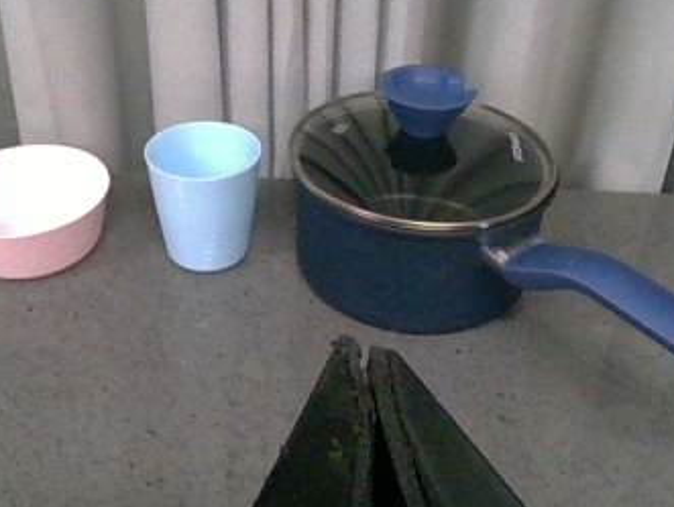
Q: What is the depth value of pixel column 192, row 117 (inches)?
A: 24.2 inches.
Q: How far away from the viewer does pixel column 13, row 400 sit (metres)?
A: 0.449 metres.
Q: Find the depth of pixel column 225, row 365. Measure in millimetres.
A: 483 millimetres.
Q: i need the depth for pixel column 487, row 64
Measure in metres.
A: 0.621 metres.
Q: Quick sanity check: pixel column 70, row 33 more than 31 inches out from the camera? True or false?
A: False.
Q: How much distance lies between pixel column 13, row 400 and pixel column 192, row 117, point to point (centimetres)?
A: 25.9 centimetres.
